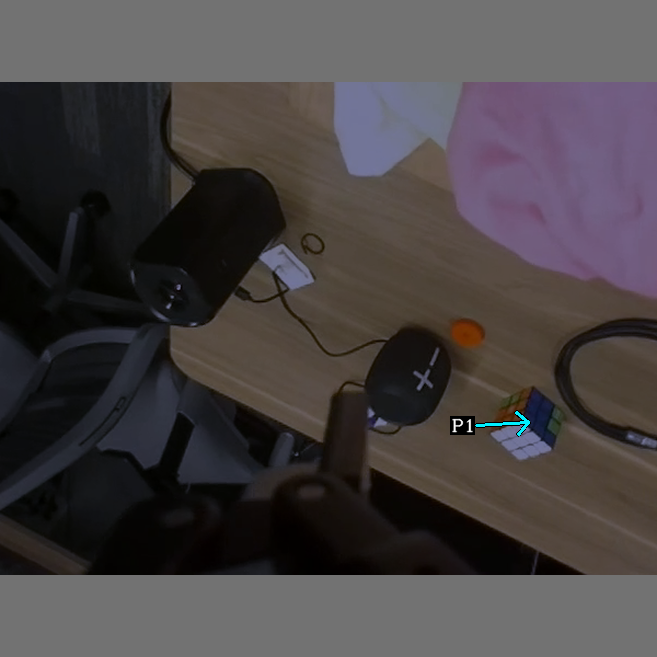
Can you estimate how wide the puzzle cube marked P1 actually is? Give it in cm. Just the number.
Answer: 8.2
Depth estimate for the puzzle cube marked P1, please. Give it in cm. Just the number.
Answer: 98.6
